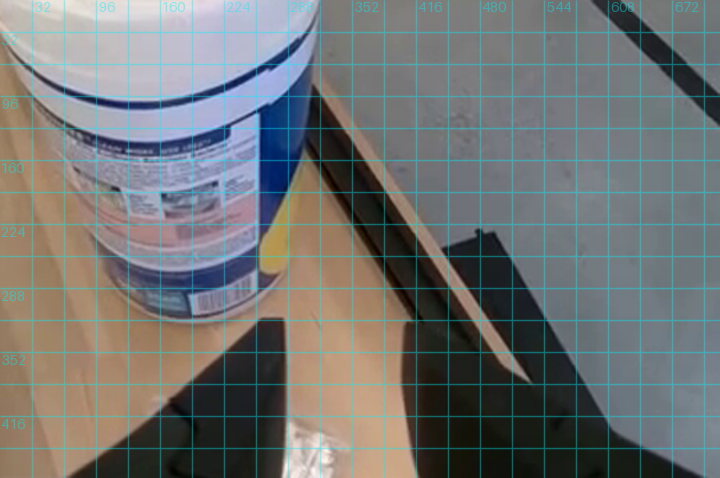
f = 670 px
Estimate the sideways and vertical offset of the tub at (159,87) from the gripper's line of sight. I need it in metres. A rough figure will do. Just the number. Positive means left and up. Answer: 0.05, 0.03
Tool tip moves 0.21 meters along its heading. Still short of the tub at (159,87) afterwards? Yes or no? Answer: no
